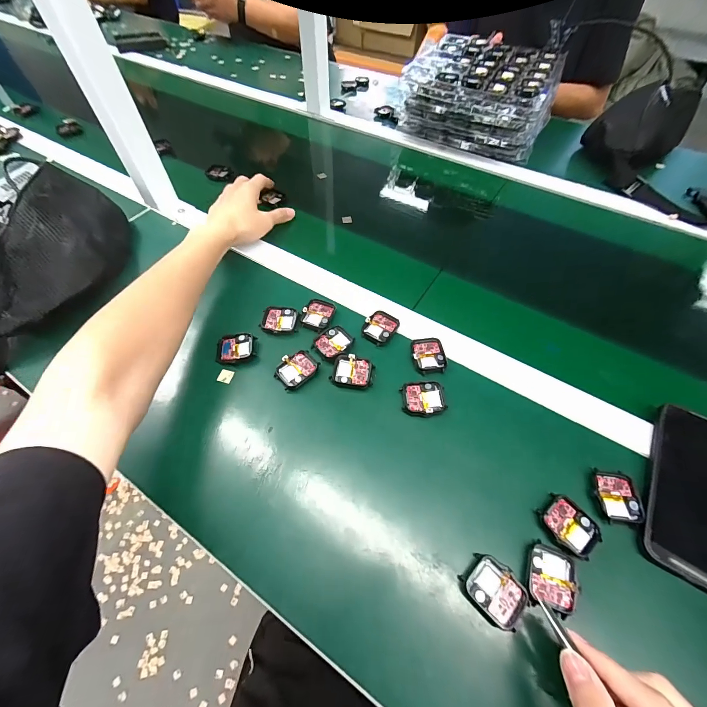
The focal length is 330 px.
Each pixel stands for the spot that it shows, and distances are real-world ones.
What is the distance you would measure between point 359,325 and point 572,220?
533 millimetres

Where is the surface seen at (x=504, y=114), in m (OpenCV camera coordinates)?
(0.276, -0.438, 0.603)

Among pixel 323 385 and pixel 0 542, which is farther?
pixel 323 385

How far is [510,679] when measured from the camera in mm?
252

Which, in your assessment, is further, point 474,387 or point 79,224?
point 79,224

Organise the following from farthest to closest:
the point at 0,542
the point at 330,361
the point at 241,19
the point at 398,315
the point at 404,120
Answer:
the point at 241,19
the point at 404,120
the point at 398,315
the point at 330,361
the point at 0,542

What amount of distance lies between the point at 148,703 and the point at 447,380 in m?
1.048

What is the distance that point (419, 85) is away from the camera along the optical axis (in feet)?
2.084

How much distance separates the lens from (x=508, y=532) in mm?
302

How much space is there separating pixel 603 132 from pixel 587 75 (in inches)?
17.35

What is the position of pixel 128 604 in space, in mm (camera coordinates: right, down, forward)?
(-589, 656, 860)

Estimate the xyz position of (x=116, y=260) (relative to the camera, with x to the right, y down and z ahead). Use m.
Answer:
(-0.322, -0.125, 0.446)

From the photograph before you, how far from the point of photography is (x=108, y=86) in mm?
415

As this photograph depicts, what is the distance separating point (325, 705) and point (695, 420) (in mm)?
515

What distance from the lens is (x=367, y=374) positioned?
375 mm

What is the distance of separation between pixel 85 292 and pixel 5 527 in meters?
0.341

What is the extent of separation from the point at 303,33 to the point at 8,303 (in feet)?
2.310

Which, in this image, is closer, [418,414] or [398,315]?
[418,414]

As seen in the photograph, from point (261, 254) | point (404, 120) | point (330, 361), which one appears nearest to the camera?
point (330, 361)

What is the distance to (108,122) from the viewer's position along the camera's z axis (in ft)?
1.445

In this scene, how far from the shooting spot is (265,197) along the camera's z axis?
56.5 centimetres

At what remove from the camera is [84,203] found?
458mm

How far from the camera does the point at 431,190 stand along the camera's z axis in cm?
77.3
